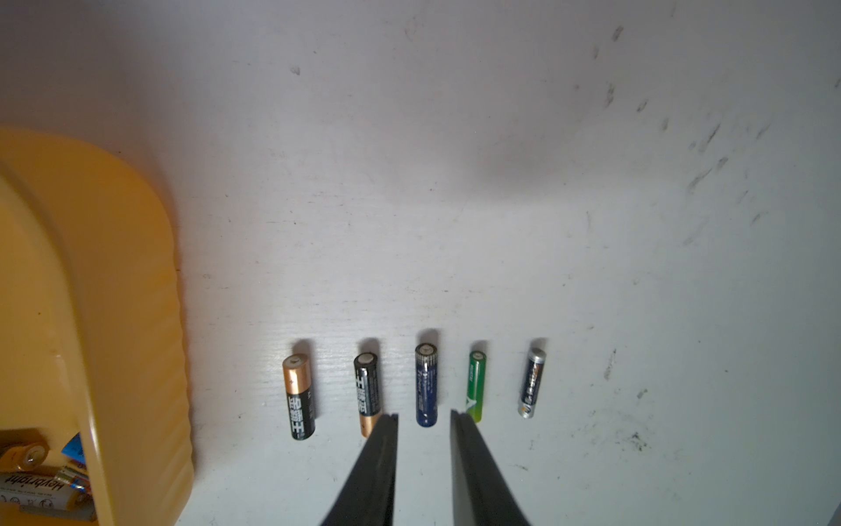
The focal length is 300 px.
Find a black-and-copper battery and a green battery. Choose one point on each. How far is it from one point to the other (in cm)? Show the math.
Black-and-copper battery: at (296, 364), depth ~ 16.7 cm
Green battery: at (477, 357), depth ~ 17.4 cm
Difference in the image plane ~ 10.4 cm
Depth difference = 17.4 - 16.7 = 0.7 cm
Straight-line distance = sqrt(difference in the image plane**2 + depth difference**2) = sqrt(10.4**2 + 0.7**2) = 10.4 cm
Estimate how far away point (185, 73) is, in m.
0.134
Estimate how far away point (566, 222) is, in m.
0.161
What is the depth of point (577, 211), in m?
0.159
